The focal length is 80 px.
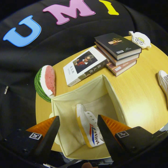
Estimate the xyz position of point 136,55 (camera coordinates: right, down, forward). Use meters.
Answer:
(0.276, -0.172, 0.301)

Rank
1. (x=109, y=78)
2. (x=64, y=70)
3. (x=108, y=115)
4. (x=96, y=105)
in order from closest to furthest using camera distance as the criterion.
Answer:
(x=108, y=115)
(x=96, y=105)
(x=109, y=78)
(x=64, y=70)

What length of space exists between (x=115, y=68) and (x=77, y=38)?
468 mm

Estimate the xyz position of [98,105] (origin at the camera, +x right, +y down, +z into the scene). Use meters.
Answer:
(0.067, 0.111, 0.326)

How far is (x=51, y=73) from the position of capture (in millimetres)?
472

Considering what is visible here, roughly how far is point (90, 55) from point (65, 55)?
13.68 inches

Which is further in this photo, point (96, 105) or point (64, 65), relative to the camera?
point (64, 65)

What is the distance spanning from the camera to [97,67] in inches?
15.15

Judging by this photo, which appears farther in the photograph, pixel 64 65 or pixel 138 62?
pixel 64 65

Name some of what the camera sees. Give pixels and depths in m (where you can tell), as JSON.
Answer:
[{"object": "small white plush toy", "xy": [140, 39]}, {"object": "cream fabric storage box", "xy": [88, 92]}, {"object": "white book", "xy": [84, 65], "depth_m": 0.408}, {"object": "yellow wooden table", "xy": [137, 93], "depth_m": 0.295}, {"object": "watermelon-slice toy", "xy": [45, 82], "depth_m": 0.409}]

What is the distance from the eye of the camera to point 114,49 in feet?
1.02

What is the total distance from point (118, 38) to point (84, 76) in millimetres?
336

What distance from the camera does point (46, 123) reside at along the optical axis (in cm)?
10.0

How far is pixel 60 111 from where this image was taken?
24.8 cm

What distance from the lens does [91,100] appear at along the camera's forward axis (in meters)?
0.33

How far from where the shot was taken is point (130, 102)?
291 millimetres

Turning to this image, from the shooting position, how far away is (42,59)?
601 mm

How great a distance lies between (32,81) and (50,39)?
57.1 centimetres
